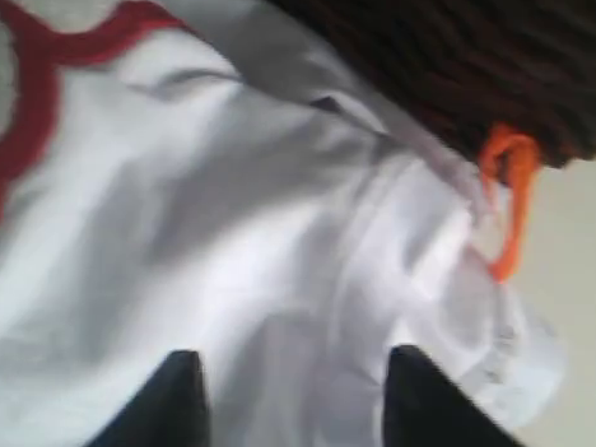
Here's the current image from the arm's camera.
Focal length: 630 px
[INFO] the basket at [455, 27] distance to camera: 17.0 cm
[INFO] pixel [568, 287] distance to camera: 24.7 cm
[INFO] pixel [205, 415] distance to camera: 11.3 cm
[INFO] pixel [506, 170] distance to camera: 21.5 cm
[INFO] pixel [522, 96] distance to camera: 17.5 cm
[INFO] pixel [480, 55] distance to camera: 17.2 cm
